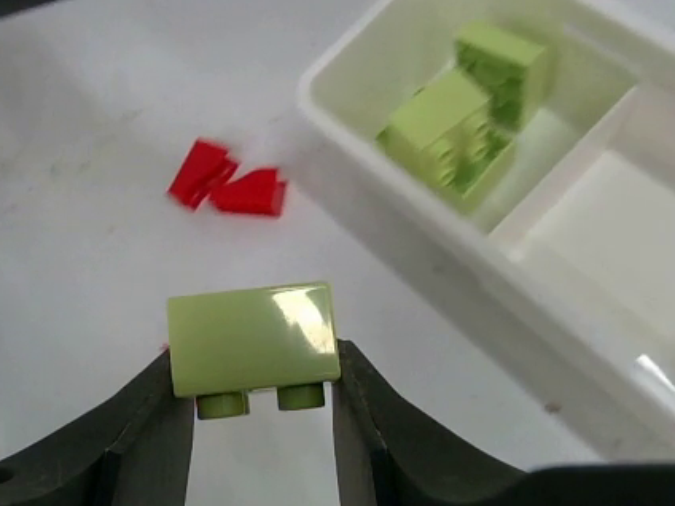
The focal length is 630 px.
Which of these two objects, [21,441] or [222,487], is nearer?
[222,487]

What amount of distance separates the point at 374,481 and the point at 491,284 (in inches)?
6.99

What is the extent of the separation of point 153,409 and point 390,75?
8.10 inches

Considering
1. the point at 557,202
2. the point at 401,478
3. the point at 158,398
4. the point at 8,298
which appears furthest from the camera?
the point at 8,298

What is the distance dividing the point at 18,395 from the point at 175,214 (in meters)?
0.118

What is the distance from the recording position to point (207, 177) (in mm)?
295

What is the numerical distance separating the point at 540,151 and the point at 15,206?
26.8 cm

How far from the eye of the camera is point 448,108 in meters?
0.228

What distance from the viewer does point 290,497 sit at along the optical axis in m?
0.251

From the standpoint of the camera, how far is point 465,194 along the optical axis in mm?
250

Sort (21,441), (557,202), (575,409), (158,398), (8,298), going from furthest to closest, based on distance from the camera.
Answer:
(8,298), (21,441), (557,202), (575,409), (158,398)

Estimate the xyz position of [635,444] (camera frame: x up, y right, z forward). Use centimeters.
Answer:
(-6.9, 10.8, 23.3)

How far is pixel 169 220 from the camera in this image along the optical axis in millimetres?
306

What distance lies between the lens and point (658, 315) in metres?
0.242

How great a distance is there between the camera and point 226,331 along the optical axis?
118 mm

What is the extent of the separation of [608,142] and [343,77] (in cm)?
10.8

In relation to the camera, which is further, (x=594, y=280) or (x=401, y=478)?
(x=594, y=280)

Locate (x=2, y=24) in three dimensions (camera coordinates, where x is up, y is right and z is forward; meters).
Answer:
(0.143, -0.209, 0.378)

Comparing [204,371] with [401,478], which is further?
[204,371]

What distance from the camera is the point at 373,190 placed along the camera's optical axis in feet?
0.945

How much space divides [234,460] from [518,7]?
8.49 inches

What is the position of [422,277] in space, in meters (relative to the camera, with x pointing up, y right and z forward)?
(-0.011, 0.035, 0.270)

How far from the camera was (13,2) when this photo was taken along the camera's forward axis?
15.6cm
